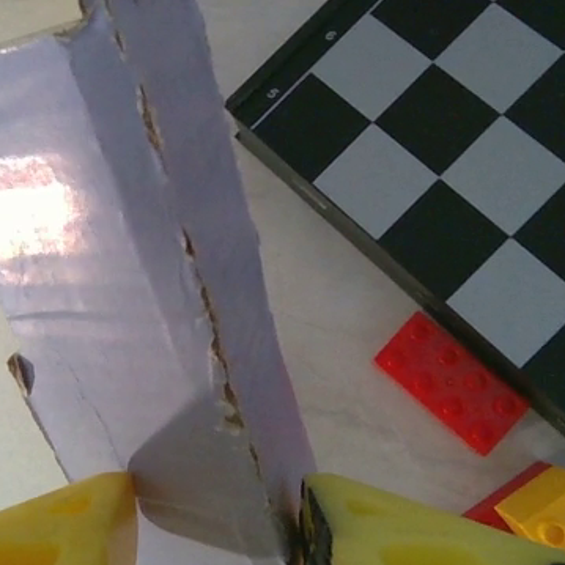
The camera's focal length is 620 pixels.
If a robot sorting these two by position mixed up its rule and ordered them right-to-left instead of left-to-right, which comes first, the yellow brick at (x=561, y=515) or the red brick at (x=450, y=381)? -> The yellow brick.
If this photo were rotated 180 degrees, which side of the red brick at (x=450, y=381) would the yellow brick at (x=561, y=515) be on: left or right? -> Left.
Sweeping a ruler's edge bottom-to-top across the picture, which object does it meet first, the yellow brick at (x=561, y=515) or the red brick at (x=450, y=381)? -> The yellow brick.
In pixel coordinates where y counts downward from the top row, which of the yellow brick at (x=561, y=515) or the red brick at (x=450, y=381) has the larger y value? -> The yellow brick.
